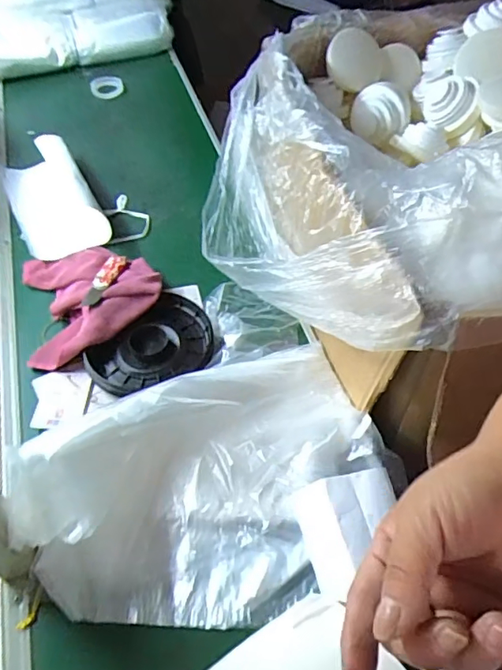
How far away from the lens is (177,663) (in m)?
0.415

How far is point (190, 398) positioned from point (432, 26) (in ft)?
2.437

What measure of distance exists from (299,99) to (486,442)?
0.495 meters

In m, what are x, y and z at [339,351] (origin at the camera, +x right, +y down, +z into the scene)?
(0.095, 0.018, 0.568)

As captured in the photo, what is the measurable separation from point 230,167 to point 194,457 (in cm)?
41.3

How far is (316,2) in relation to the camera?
2210mm

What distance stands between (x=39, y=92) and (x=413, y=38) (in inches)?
26.27

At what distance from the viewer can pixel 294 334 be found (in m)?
0.623

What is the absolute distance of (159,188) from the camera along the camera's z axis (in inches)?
31.43

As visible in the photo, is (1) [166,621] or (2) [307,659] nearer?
(2) [307,659]

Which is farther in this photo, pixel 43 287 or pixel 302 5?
pixel 302 5

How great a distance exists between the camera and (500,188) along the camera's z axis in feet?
1.404

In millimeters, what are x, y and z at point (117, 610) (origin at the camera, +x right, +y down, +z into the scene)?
(-111, 229, 436)

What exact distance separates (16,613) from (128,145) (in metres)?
0.664

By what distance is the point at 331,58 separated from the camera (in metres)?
0.818

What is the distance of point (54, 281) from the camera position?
662 millimetres

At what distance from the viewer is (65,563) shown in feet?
1.482

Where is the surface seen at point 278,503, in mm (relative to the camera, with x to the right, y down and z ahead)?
(25, 156, 486)

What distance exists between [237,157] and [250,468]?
1.458ft

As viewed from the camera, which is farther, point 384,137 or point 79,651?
point 384,137

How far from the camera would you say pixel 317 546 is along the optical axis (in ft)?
1.500

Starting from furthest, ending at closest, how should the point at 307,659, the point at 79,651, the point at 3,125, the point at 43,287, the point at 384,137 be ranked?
the point at 3,125 → the point at 384,137 → the point at 43,287 → the point at 79,651 → the point at 307,659

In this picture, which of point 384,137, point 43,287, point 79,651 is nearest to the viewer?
point 79,651
